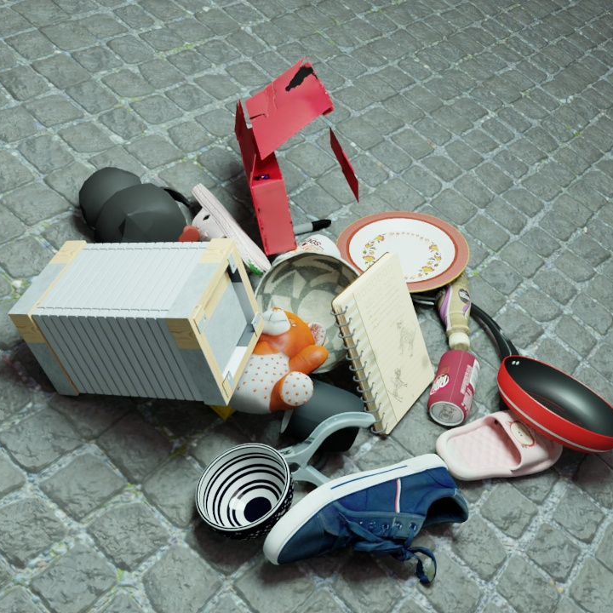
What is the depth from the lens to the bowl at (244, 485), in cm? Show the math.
Edges: (196, 491), (293, 491)
Actual size parallel to the image plane: about 12.1 cm
Size in pixels = 293 - 196 = 97 px
Focal length: about 780 px
Depth = focal length * actual size / size in pixels = 780 * 12.1 / 97 = 97.3 cm
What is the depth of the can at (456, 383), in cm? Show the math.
Edges: (463, 350), (444, 426)
Actual size parallel to the image plane: about 12.0 cm
Size in pixels = sqrt((463 - 444)^2 + (426 - 350)^2) = 78 px
Depth = focal length * actual size / size in pixels = 780 * 12.0 / 78 = 120.0 cm
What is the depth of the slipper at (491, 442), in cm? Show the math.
Edges: (438, 455), (560, 444)
Actual size parallel to the image plane: about 18.1 cm
Size in pixels = sqrt((560 - 438)^2 + (455 - 444)^2) = 122 px
Depth = focal length * actual size / size in pixels = 780 * 18.1 / 122 = 115.7 cm
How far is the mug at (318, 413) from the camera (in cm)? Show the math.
Edges: (357, 395), (320, 461)
Actual size parallel to the image plane: about 10.4 cm
Size in pixels = sqrt((357 - 320)^2 + (461 - 395)^2) = 76 px
Depth = focal length * actual size / size in pixels = 780 * 10.4 / 76 = 106.7 cm
